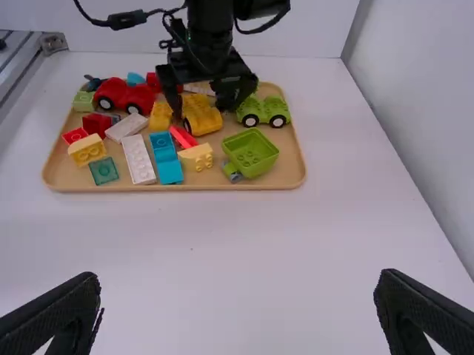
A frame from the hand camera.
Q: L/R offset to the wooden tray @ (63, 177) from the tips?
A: left: 25.1 cm
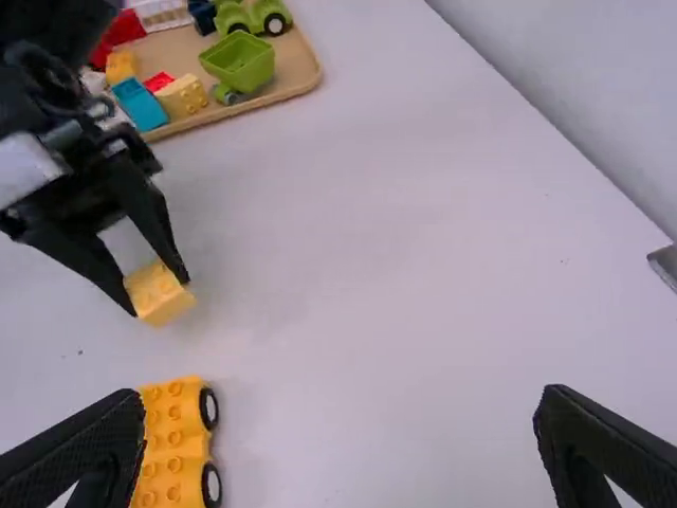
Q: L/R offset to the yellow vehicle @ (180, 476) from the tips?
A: left: 9.7 cm
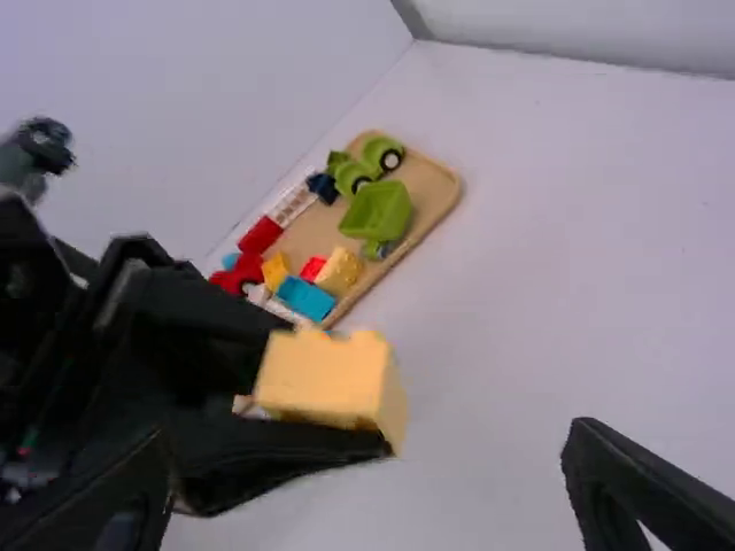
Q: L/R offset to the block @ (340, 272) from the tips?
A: left: 3.2 cm
